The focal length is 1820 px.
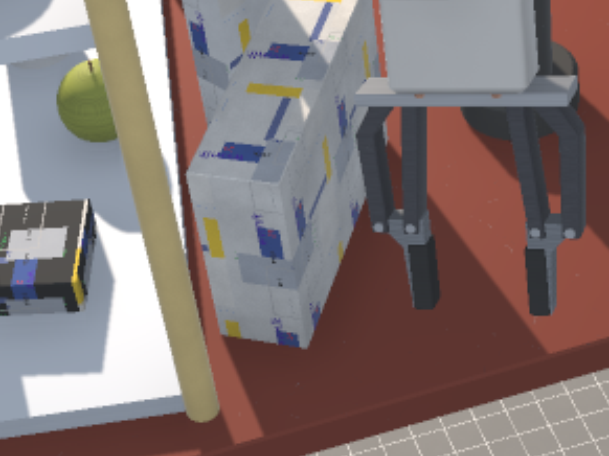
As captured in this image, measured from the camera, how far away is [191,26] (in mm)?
1298

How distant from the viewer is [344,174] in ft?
4.074

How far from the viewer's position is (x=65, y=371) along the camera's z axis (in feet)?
3.925

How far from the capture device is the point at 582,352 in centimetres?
119.2

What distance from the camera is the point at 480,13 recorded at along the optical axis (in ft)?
2.587

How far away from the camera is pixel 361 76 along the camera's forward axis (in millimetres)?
1250

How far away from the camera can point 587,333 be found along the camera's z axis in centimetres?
119.5
